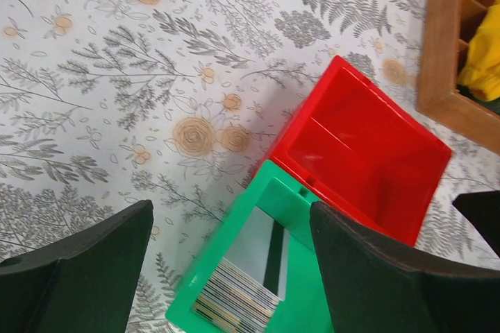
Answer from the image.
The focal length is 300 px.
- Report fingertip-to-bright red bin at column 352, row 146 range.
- ~22.5 centimetres
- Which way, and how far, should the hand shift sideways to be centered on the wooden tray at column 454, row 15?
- 28.7 centimetres right
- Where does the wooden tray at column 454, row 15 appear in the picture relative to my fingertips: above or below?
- above
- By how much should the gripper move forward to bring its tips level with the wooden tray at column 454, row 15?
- ~32.2 centimetres
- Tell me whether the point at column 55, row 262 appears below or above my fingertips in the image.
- below
